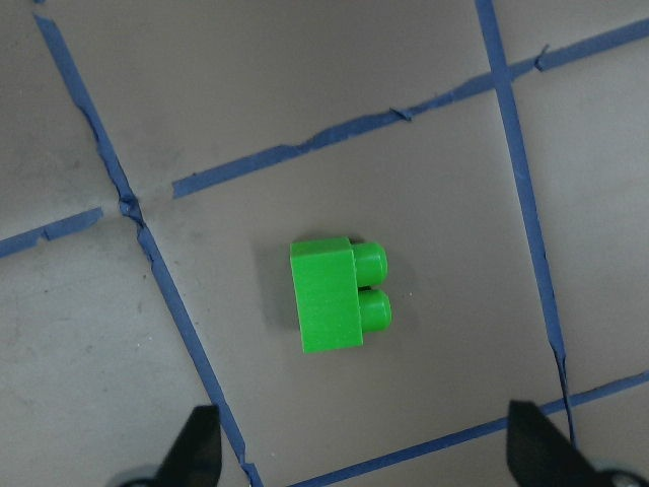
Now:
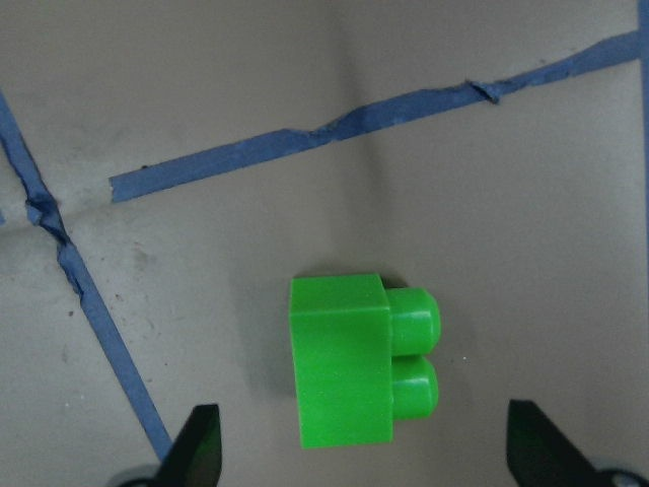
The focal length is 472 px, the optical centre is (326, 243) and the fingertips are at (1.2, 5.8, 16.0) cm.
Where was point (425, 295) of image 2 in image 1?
[376, 245]
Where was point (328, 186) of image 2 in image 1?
[310, 179]
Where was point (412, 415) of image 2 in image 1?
[375, 328]
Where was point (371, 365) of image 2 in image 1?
[344, 290]
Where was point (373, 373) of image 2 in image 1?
[346, 295]
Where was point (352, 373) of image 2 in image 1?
[332, 296]
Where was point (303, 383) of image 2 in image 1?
[302, 304]
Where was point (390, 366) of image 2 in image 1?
[357, 291]
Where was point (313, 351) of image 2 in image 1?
[307, 282]
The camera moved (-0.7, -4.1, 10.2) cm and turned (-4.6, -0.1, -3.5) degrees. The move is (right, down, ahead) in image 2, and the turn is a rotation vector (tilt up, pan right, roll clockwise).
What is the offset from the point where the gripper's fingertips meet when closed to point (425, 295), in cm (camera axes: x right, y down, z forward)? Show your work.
Same point in image 1: (376, 245)
Lens distortion: small
With the camera's turn undone = (376, 245) rotated by (4.6, 0.1, 3.5) degrees = (378, 210)
Parallax in y = 210 - 295 = -85 px
Pixels from centre = 210 - 243 = -33 px
Depth = (focal length * move down - pixels from centre * move ahead) / parallax = (472 * (-4.1) - (-33) * 10.2) / (-85) = (-1935.2 - (-336.6)) / (-85) = -1598.6 / (-85) = 18.8 cm
Right of the camera = (x - centre x) * depth / focal length = (425 - 326) * 18.8 / 472 = 3.9 cm
Down from the camera = (y - centre y) * depth / focal length = (295 - 243) * 18.8 / 472 = 2.1 cm
Offset = (right, down, depth) - fingertips = (3.9, 2.1, 18.8) - (1.2, 5.8, 16.0) = (2.7, -3.7, 2.8) cm
Would the fingertips close on that exact spot? no
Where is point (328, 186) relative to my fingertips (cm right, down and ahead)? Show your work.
Same point in image 1: (310, 179)
Lens distortion: small
With the camera's turn undone = (310, 179) rotated by (4.6, 0.1, 3.5) degrees = (316, 139)
Parallax in y = 139 - 186 = -47 px
Pixels from centre = 139 - 243 = -104 px
Depth = (focal length * move down - pixels from centre * move ahead) / parallax = (472 * (-4.1) - (-104) * 10.2) / (-47) = (-1935.2 - (-1060.8)) / (-47) = -874.4 / (-47) = 18.6 cm
Right of the camera = (x - centre x) * depth / focal length = (328 - 326) * 18.6 / 472 = 0.1 cm
Down from the camera = (y - centre y) * depth / focal length = (186 - 243) * 18.6 / 472 = -2.2 cm
Offset = (right, down, depth) - fingertips = (0.1, -2.2, 18.6) - (1.2, 5.8, 16.0) = (-1.1, -8.0, 2.6) cm
Would the fingertips close on that exact spot? no
